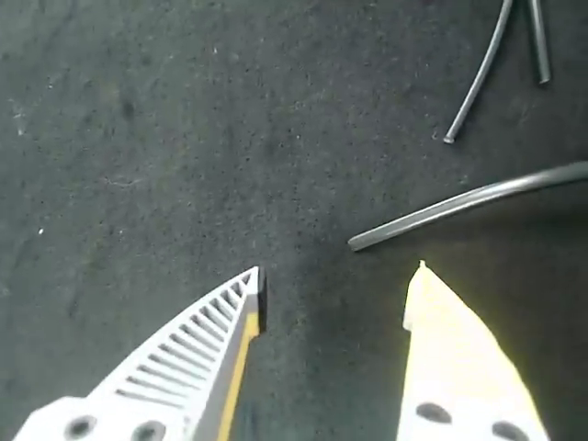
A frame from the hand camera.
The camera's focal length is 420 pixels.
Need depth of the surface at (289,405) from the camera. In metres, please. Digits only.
0.137

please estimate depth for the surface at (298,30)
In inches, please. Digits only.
6.0

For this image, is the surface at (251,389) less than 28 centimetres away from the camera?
Yes.

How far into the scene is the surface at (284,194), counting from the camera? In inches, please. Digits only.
5.8

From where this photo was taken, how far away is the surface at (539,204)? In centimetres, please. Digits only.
12.5

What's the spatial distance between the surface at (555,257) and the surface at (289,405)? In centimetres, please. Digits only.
9.3

